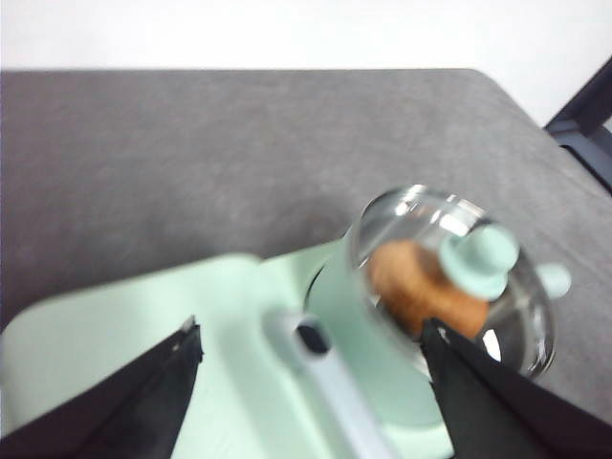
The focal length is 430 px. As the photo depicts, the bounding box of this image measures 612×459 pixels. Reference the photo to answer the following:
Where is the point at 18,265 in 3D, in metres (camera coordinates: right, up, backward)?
(-0.224, -0.027, -0.332)

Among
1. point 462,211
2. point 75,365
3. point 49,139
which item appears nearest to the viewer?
point 75,365

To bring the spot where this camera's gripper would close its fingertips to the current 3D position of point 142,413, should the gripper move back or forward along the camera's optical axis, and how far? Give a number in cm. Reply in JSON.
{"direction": "back", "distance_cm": 3.4}

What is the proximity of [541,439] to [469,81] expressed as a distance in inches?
34.99

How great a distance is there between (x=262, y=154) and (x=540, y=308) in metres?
0.328

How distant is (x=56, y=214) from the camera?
1.211ft

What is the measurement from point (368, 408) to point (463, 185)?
1.525 feet

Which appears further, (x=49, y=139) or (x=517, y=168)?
(x=517, y=168)

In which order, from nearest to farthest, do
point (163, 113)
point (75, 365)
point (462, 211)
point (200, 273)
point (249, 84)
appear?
point (75, 365) < point (200, 273) < point (462, 211) < point (163, 113) < point (249, 84)

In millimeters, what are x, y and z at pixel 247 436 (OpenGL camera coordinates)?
(-37, -116, -244)

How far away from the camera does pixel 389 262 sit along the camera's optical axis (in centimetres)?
31.0

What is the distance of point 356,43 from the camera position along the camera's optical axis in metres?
0.666

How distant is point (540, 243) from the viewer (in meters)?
0.621

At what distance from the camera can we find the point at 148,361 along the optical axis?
0.096 metres

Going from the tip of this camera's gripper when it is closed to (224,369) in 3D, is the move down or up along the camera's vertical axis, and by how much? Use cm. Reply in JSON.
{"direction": "down", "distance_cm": 5.4}

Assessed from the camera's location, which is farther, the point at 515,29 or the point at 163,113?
the point at 515,29

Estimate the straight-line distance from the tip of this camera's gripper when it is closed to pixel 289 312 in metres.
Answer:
0.142

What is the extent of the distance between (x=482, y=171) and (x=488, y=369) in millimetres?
637

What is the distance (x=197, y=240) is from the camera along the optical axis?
403 mm

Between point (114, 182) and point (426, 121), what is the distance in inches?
18.99

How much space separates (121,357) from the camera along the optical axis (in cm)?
24.4

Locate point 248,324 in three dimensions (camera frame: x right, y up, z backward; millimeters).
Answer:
(-43, -62, -285)

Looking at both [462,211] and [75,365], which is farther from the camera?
[462,211]

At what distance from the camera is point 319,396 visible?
238mm

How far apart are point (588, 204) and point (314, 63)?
1.699 ft

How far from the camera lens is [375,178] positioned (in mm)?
562

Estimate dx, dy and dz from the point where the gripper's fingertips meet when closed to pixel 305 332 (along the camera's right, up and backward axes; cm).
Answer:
(-0.5, -3.0, -13.1)
